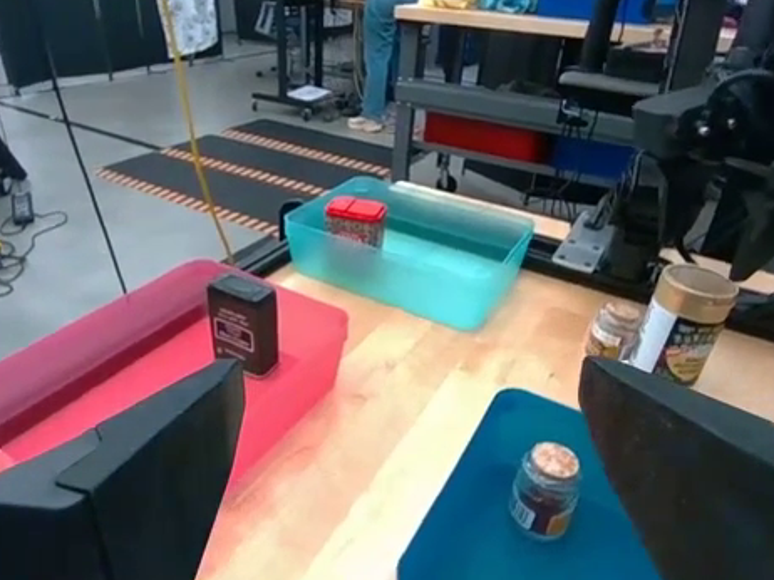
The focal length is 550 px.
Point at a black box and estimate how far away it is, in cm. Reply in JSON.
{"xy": [243, 322], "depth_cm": 46.9}
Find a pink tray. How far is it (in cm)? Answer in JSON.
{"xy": [66, 384], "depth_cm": 44.7}
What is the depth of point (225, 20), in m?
6.323
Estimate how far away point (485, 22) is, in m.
2.139
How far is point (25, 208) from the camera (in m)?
2.833
